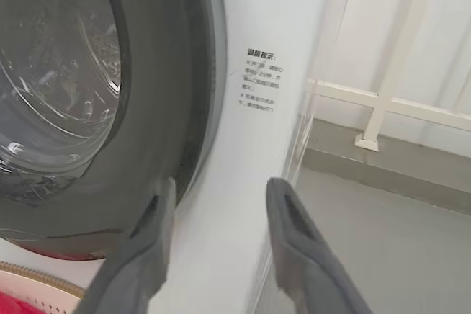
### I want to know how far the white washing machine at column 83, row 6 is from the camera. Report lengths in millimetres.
346 millimetres

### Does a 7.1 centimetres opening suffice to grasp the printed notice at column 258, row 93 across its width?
yes

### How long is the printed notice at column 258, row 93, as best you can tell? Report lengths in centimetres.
4.7 centimetres

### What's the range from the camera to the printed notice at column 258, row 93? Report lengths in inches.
11.3 inches

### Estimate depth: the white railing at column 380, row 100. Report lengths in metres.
1.097 metres

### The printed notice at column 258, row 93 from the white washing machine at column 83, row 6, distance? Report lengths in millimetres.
198 millimetres

